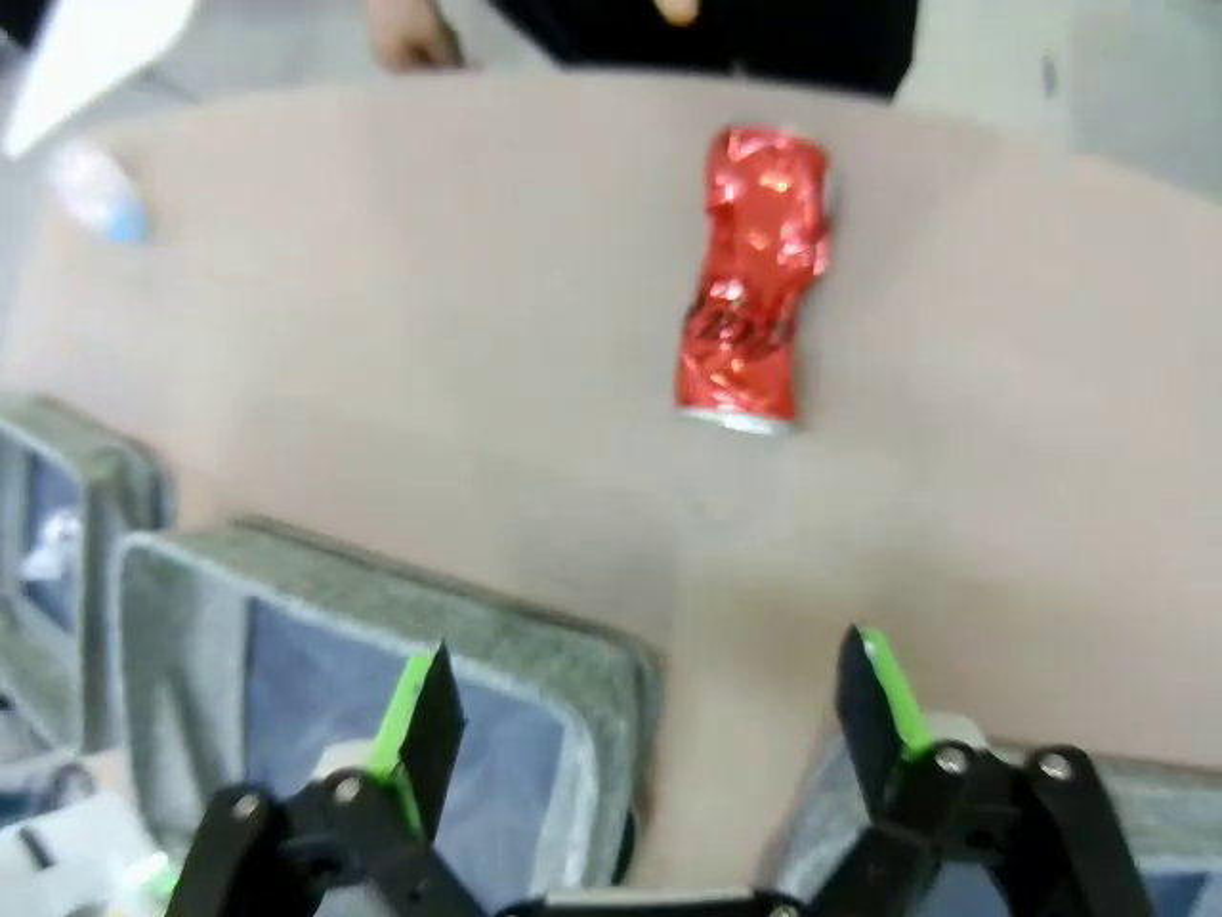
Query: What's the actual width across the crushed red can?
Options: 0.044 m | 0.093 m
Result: 0.044 m
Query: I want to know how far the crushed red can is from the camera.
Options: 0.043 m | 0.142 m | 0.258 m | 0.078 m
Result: 0.258 m
